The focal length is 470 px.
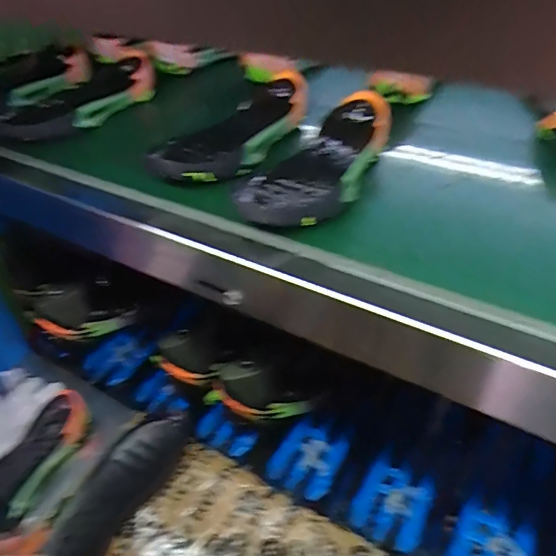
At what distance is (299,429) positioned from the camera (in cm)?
78.5

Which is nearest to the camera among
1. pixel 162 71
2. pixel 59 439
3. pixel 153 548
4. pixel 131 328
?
pixel 153 548

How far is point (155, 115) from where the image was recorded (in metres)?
0.855

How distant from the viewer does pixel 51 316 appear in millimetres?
882

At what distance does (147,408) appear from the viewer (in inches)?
33.10

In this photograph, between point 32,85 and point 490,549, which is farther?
point 32,85

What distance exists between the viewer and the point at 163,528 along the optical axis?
0.648 m

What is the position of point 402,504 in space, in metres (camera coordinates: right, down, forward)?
(0.182, 0.331, 0.687)

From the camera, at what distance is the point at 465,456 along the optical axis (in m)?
0.794

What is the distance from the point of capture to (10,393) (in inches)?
32.17

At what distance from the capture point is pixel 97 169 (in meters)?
0.832

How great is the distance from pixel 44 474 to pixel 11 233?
387 millimetres

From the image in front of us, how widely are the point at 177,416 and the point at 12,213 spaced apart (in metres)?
0.407

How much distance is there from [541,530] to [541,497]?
0.048 m

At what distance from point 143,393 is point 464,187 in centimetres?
63.8

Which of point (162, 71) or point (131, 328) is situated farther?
point (131, 328)

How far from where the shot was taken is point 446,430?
80.3 centimetres

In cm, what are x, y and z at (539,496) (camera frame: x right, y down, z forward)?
(41.4, 34.6, 74.7)

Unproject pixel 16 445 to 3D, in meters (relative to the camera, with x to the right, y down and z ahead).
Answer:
(-0.405, 0.259, 0.728)

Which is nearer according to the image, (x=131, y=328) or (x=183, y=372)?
(x=183, y=372)

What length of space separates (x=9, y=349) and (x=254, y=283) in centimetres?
61.8

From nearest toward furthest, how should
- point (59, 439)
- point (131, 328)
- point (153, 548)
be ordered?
1. point (153, 548)
2. point (59, 439)
3. point (131, 328)

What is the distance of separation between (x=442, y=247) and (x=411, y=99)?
31.1 centimetres
